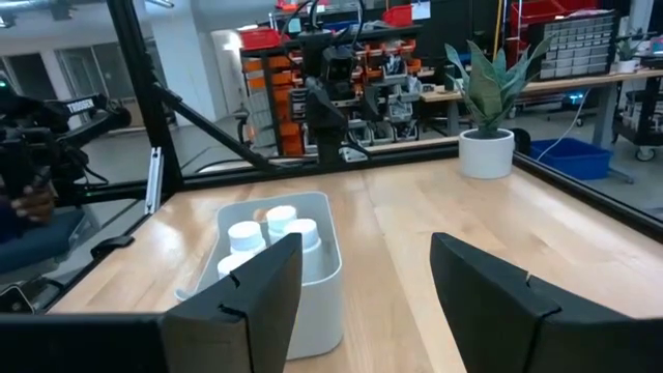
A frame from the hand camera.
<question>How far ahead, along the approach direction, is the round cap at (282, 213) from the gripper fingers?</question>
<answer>264 mm</answer>
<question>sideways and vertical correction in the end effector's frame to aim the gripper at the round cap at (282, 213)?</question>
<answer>71 mm left, 112 mm down</answer>
